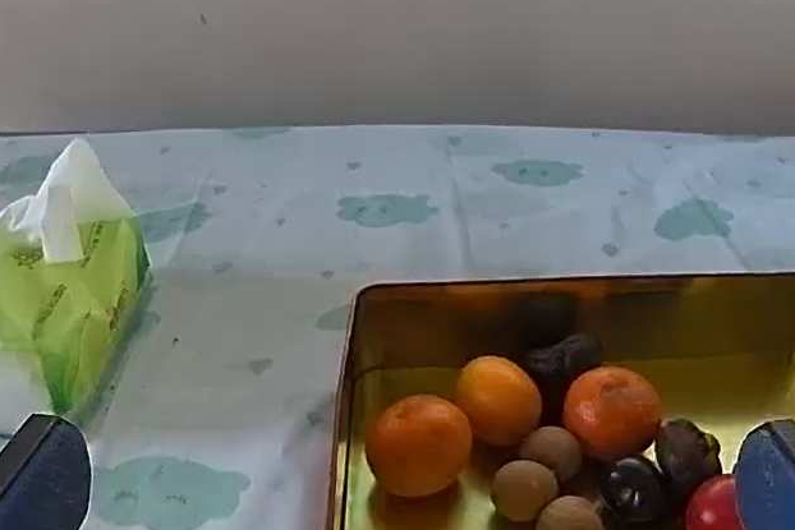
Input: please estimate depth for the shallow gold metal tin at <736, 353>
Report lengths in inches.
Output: approximately 14.5in
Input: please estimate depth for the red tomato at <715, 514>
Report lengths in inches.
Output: approximately 10.1in
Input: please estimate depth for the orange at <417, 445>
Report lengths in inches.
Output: approximately 11.2in
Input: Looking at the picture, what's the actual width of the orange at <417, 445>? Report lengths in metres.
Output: approximately 0.040m
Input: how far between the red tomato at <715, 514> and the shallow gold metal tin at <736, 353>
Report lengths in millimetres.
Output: approximately 129mm
